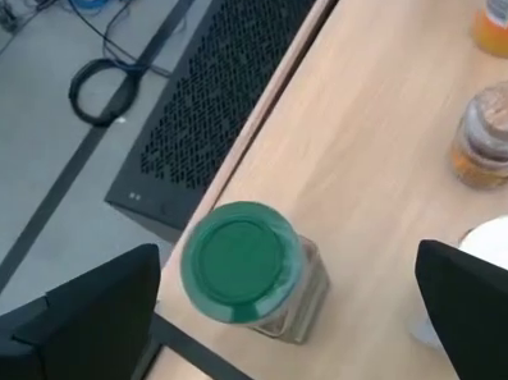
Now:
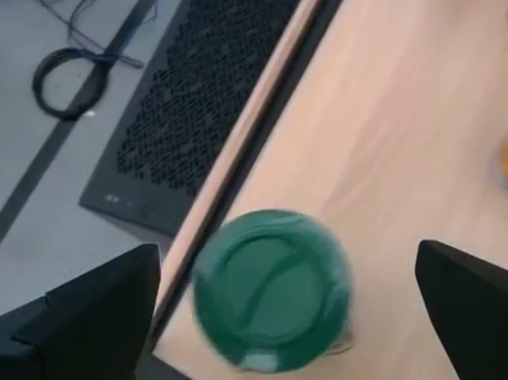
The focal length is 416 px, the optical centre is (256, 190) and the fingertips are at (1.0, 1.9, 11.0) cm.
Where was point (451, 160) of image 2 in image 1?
[411, 155]
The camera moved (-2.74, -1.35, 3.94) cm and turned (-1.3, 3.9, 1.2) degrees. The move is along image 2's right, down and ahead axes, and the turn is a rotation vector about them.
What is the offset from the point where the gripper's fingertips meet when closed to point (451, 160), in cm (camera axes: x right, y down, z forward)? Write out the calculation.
Same point in image 1: (411, 155)
Lens distortion: small
With the camera's turn undone = (411, 155) rotated by (1.3, -3.9, -1.2) degrees = (379, 143)
Disparity in x = 379 - 451 = -72 px
Pixels from centre = 379 - 256 = 123 px
Depth = (focal length * move right - pixels from centre * move ahead) / disparity = (416 * (-2.74) - 123 * 3.94) / (-72) = (-1139.84 - 484.62) / (-72) = -1624.46 / (-72) = 22.6 cm
Right of the camera = (x - centre x) * depth / focal length = (451 - 256) * 22.6 / 416 = 10.6 cm
Down from the camera = (y - centre y) * depth / focal length = (160 - 190) * 22.6 / 416 = -1.6 cm
Offset = (right, down, depth) - fingertips = (10.6, -1.6, 22.6) - (1.0, 1.9, 11.0) = (9.6, -3.5, 11.6) cm
Between the fingers? no
